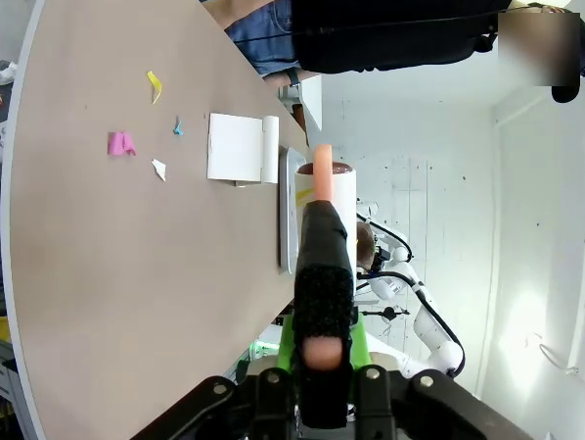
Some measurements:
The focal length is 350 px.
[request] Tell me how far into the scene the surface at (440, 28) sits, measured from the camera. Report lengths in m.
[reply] around 0.676 m
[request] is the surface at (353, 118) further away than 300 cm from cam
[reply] yes
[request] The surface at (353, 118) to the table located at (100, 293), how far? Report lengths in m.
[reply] around 3.962 m
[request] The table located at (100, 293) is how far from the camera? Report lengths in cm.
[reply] around 29.5 cm
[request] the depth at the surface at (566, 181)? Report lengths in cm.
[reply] around 204.2 cm
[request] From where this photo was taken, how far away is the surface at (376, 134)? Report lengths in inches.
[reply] around 153.6 in
